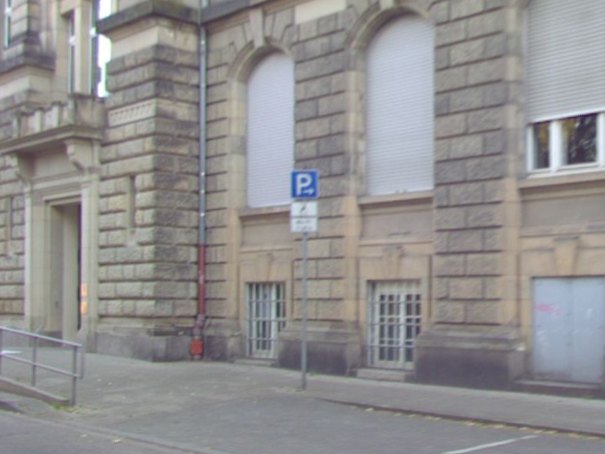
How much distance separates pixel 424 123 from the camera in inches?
581

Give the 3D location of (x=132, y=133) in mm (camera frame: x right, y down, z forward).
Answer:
(-3258, -1778, 19236)

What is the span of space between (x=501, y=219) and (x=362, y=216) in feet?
10.8

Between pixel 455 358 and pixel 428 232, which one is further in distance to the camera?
pixel 428 232

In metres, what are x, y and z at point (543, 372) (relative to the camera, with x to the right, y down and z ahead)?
(3.33, 1.97, 12.39)

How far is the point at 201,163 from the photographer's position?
18981 mm

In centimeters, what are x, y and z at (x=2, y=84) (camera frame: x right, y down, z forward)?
(-715, -334, 2443)

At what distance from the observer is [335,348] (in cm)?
1551

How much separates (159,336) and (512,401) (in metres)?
8.31

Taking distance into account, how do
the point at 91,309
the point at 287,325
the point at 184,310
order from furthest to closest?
the point at 91,309, the point at 184,310, the point at 287,325

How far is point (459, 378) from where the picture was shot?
43.5 feet

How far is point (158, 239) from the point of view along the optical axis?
18.4 meters

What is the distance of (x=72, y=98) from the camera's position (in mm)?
23552

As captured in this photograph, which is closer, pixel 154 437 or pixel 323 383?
pixel 154 437

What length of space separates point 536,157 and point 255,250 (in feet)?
21.6

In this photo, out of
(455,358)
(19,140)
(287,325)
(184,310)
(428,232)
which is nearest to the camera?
(455,358)

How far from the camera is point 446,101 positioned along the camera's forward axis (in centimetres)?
1387

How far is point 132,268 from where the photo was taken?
19.2 meters

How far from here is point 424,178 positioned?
14664mm

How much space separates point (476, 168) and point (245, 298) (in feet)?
20.9

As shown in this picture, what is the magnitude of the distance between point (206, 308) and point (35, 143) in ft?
17.9

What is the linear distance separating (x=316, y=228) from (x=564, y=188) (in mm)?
3777

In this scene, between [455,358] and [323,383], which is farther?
[323,383]
